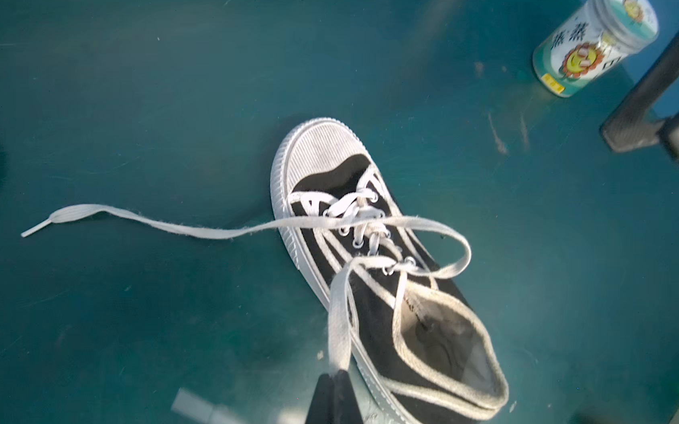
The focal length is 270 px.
Range to pixel (271,355), in meters? Use a full sentence. Answer: The z-distance from the camera to pixel (271,355) is 0.197m.
Range to pixel (84,414), in meters? Use a full sentence. Answer: The z-distance from the camera to pixel (84,414) is 0.157m.
Range to pixel (133,114), in meters? Use a full sentence. Answer: The z-distance from the camera to pixel (133,114) is 0.216m.
